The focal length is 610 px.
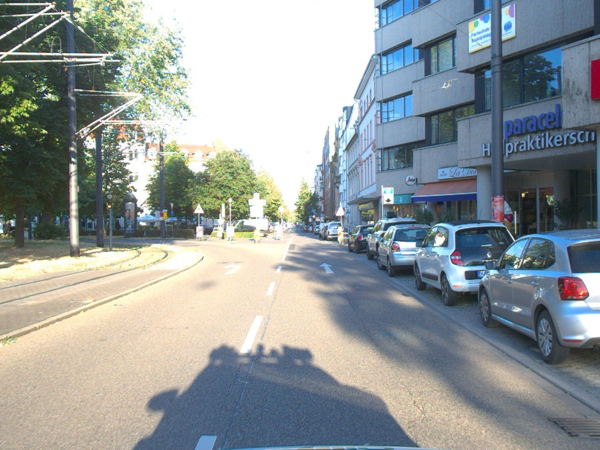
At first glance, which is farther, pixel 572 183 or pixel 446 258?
pixel 572 183

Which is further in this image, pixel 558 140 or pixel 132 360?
pixel 558 140

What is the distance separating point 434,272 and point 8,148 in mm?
20743

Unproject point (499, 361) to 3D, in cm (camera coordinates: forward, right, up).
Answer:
(710, 235, -153)

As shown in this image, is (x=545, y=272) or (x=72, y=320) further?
(x=72, y=320)

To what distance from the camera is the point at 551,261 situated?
7.02m

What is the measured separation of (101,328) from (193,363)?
2980 millimetres

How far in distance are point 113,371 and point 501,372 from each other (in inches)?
165

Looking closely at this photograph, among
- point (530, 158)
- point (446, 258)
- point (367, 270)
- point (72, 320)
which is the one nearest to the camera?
point (72, 320)

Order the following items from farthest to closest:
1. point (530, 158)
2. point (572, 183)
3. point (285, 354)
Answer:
point (572, 183) > point (530, 158) > point (285, 354)

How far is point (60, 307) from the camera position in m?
11.5

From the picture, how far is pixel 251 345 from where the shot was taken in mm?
7939

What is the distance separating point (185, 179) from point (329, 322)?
69911 mm

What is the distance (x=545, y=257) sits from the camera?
6811 mm

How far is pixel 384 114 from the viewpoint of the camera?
172ft

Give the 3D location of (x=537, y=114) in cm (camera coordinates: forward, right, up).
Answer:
(2135, 847, 375)

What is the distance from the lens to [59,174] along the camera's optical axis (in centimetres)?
2718

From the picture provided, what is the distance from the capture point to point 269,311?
1102 cm

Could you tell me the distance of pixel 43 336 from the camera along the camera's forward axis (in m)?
8.82

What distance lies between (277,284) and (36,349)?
8.89 meters

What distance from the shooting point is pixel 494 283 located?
8975mm

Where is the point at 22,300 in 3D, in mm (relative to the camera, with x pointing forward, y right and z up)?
(12957, -5867, -1526)

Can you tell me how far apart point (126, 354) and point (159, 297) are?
6313 mm
